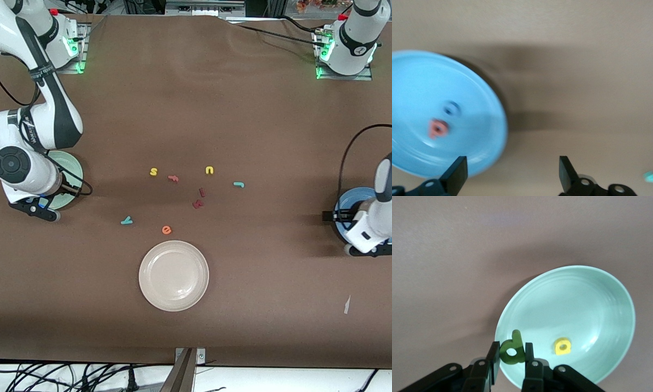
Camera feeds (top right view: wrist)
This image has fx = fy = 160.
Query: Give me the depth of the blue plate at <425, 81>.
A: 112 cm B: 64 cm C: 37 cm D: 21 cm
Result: D
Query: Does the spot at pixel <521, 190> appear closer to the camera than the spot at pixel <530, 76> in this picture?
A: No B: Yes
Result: A
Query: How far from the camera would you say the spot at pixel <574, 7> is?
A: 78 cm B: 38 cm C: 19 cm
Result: C
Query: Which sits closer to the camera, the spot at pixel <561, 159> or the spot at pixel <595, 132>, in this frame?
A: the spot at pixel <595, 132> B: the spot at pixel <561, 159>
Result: B
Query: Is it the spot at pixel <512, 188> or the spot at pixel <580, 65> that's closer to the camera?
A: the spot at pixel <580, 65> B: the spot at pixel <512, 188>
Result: A
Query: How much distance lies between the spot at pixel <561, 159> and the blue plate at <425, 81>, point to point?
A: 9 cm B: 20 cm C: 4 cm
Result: B
